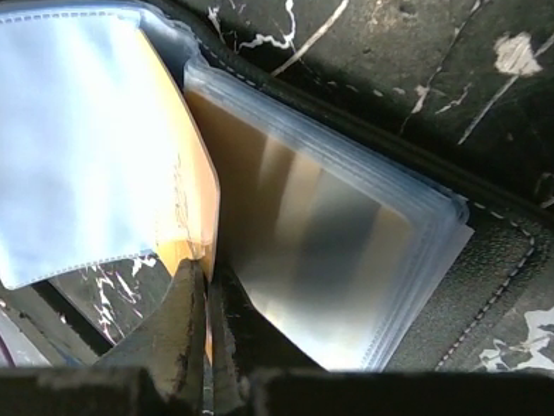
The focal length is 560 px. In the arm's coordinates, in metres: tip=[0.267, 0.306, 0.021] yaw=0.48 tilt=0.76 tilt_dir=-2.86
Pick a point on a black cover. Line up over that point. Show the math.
Black cover: at (515, 235)
Going straight down, the gripper lands at: (246, 245)
Gap right in the picture: about 0.061 m
Gap up in the picture: about 0.047 m
Picture right, in the arm's axes = (cos(yaw), sin(yaw)) = (cos(0.48), sin(0.48)) = (0.887, 0.462)
Picture up, in the arm's axes = (-sin(yaw), cos(yaw)) = (-0.462, 0.887)
Move = gap right * picture right + gap up * picture up = 0.061 * (0.887, 0.462) + 0.047 * (-0.462, 0.887) = (0.032, 0.070) m
Target = tip + move = (0.267, 0.306) + (0.032, 0.070) = (0.299, 0.376) m
Length of the move = sqrt(0.032^2 + 0.070^2) = 0.077 m
Lined up already (within 0.02 m)? 0.077 >= 0.02, so no
